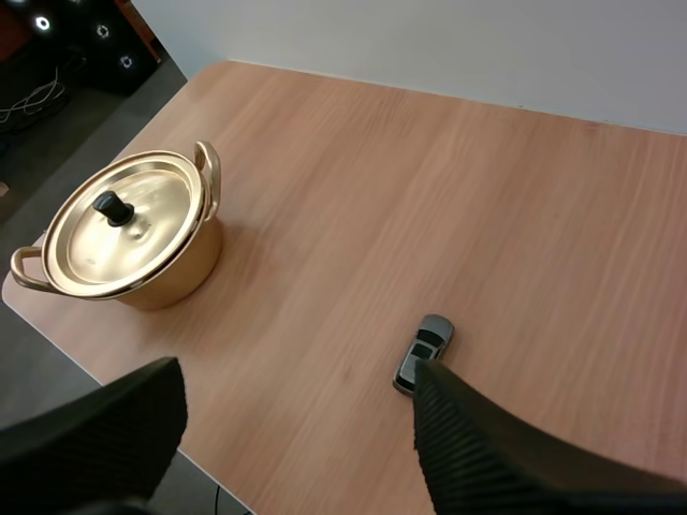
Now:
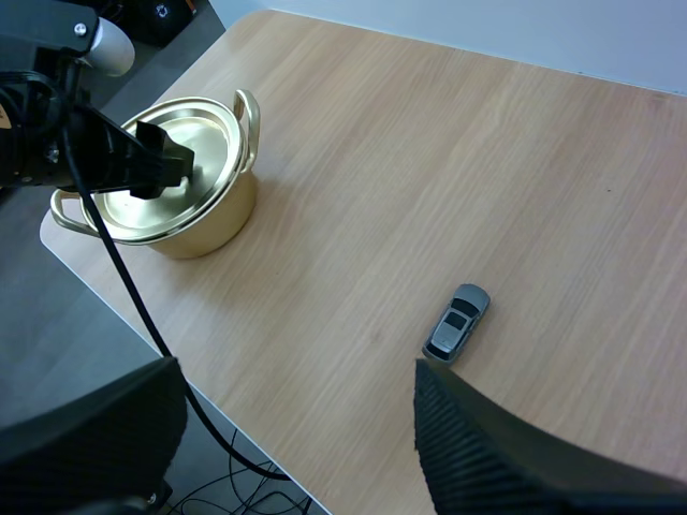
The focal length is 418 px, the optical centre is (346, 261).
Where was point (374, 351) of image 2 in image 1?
[346, 388]
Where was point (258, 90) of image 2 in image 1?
[219, 139]
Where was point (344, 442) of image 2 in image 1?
[321, 485]
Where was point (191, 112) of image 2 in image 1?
[153, 165]
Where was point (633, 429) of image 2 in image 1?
[599, 445]
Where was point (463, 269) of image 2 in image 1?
[426, 300]
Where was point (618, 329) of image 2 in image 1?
[577, 348]
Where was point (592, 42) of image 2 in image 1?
[527, 80]
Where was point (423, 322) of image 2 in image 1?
[391, 356]
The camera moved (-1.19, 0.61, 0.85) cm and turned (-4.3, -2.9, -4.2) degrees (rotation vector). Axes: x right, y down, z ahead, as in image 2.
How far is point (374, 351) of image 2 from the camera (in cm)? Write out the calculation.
In image 1: (346, 388)
Lens distortion: small
Corrected for the turn = (346, 388) rotated by (4.3, 2.9, 4.2) degrees = (359, 355)
Disparity in x = 359 - 374 = -15 px
Pixels from centre = 359 - 346 = 13 px
Depth = (focal length · move right - pixels from centre · move ahead) / disparity = (418 · (-1.19) - 13 · 0.85) / (-15) = (-497.42 - 11.05) / (-15) = -508.47 / (-15) = 33.9 cm
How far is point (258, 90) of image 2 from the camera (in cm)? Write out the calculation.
In image 1: (219, 139)
Lens distortion: small
Corrected for the turn = (219, 139) rotated by (4.3, 2.9, 4.2) degrees = (249, 98)
Disparity in x = 249 - 258 = -9 px, too small to triangulate
Depth ≈ 52.4 cm
